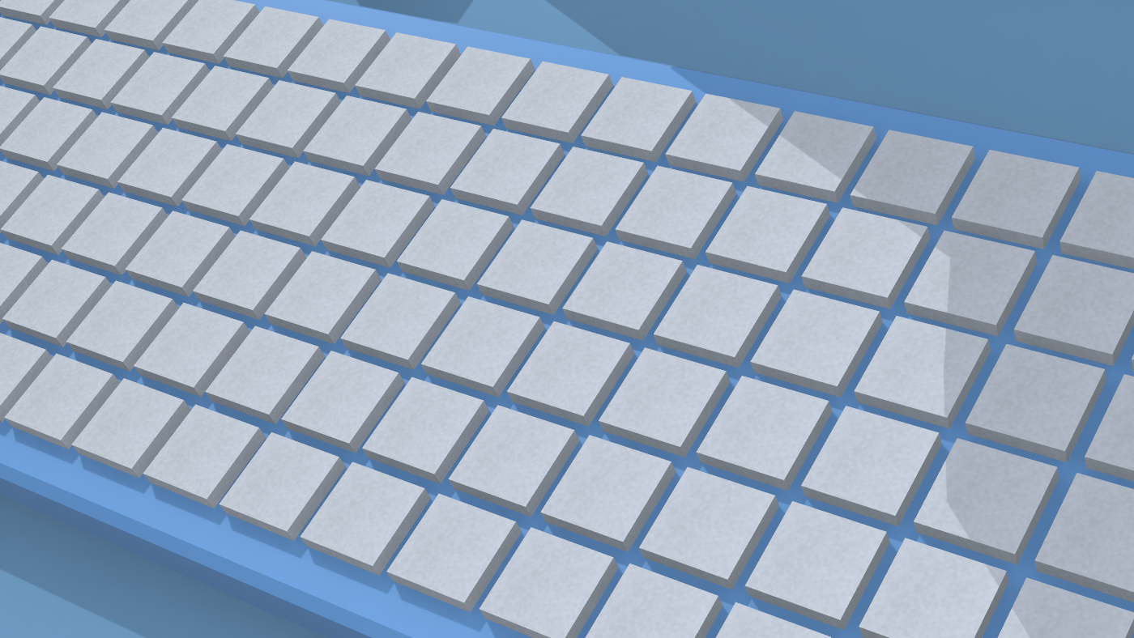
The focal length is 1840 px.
Estimate the true distance between pixel (68,510) and pixel (770,164). Answer in mm. Answer in a sentence.

Pixel (68,510) and pixel (770,164) are 143 millimetres apart.

Depth reading at pixel (75,0)? Answer in mm. Answer in a sentence.

The estimated depth of pixel (75,0) from the camera is 430 millimetres.

Check whether the distance from the camera to pixel (1130,171) is below 500 millimetres.

Yes

Quick one: depth of pixel (818,446)? Answer in mm. Answer in a sentence.

Seen from the camera, pixel (818,446) lies at a depth of 291 millimetres.

What distance is pixel (217,610) from the camera at? Answer in mm. Answer in a sentence.

Measured from the camera, pixel (217,610) is 328 millimetres away.

